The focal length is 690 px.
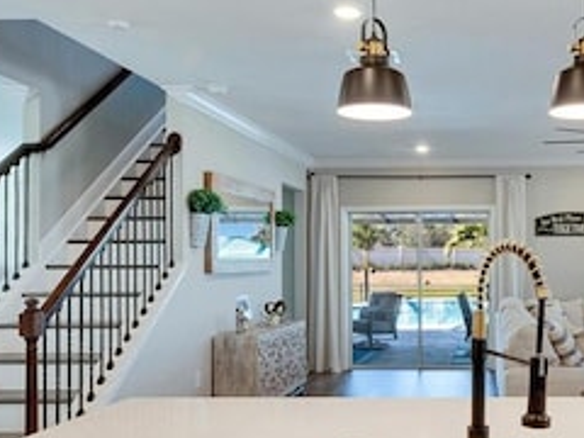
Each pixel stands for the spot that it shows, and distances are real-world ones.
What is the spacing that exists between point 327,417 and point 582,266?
669 cm

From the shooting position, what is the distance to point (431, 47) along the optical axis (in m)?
3.76

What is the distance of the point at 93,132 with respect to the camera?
20.6 ft

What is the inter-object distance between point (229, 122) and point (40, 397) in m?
2.68

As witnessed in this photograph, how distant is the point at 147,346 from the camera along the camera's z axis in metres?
4.77

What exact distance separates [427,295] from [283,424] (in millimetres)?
6675

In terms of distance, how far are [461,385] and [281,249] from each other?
7.66 ft

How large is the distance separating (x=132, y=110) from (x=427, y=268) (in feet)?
12.3

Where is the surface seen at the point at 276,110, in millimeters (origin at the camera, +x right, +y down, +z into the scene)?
(-64, -857, 5728)

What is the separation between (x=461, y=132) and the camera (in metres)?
6.29

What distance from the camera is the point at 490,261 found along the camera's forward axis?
1474 mm

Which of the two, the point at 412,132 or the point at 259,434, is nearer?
the point at 259,434

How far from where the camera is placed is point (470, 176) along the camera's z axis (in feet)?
26.9

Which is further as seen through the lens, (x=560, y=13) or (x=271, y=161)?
(x=271, y=161)

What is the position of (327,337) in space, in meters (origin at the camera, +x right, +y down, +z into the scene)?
(0.48, 1.41, 8.35)

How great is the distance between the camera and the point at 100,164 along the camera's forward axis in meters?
6.37

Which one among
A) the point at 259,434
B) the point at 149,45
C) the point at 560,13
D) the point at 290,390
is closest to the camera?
the point at 259,434

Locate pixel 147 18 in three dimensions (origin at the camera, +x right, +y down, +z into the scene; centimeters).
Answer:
(-65, -98, 371)

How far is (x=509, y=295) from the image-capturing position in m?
7.86

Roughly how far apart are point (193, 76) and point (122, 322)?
1657 mm

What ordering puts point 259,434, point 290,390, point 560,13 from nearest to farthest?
1. point 259,434
2. point 560,13
3. point 290,390

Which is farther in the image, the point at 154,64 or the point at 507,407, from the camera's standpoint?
the point at 154,64

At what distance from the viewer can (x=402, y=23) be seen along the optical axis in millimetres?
3396
